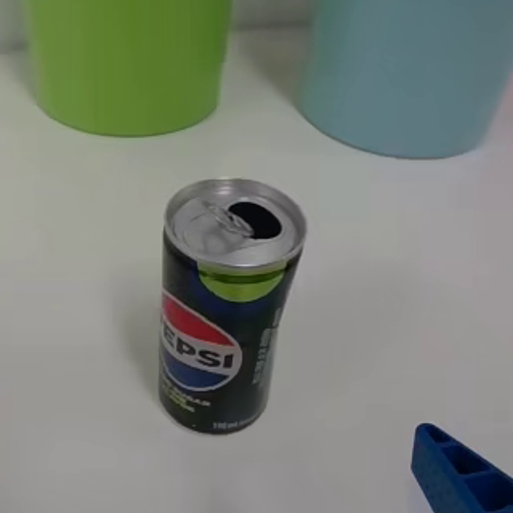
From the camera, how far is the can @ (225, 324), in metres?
0.23m
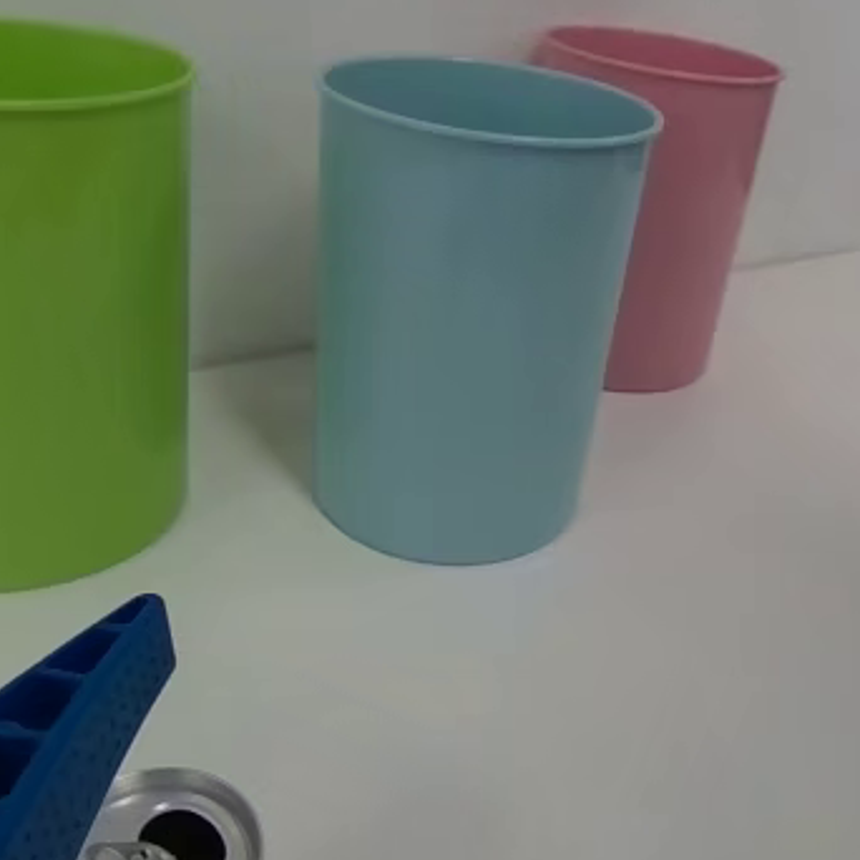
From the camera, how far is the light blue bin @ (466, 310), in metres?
0.44m
